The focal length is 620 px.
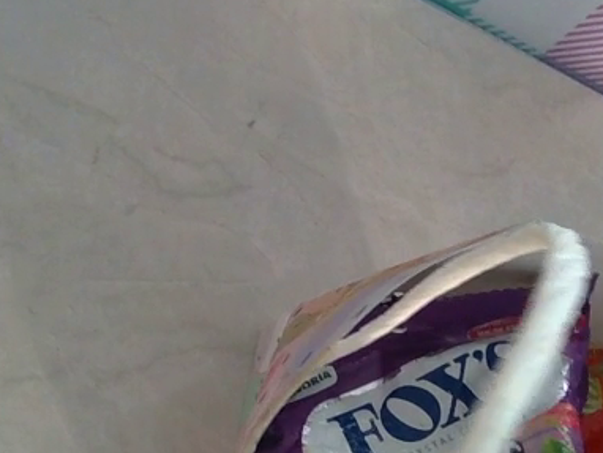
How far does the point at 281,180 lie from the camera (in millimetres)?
451

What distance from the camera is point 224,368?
0.389 m

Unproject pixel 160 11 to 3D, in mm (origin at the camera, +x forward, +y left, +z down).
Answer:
(463, 103, -156)

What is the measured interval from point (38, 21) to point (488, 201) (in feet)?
1.193

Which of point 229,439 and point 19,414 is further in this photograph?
point 229,439

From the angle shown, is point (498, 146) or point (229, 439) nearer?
point (229, 439)

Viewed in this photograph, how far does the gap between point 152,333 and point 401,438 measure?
21.5 centimetres

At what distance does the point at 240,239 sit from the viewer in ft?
1.390

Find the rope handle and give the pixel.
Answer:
[531,359]

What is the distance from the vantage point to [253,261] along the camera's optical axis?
0.422m

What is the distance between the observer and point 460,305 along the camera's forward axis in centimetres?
21.1

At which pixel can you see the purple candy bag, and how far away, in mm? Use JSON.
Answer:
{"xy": [452, 423], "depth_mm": 204}

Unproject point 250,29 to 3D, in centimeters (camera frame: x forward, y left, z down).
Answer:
(48.8, 4.0, -15.0)

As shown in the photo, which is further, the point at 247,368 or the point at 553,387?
the point at 247,368

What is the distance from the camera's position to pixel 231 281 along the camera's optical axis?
411 mm

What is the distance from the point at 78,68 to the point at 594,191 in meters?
0.445

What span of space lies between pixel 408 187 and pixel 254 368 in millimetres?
197

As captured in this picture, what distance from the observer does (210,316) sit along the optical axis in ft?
1.302

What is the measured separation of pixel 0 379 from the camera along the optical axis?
33.9cm
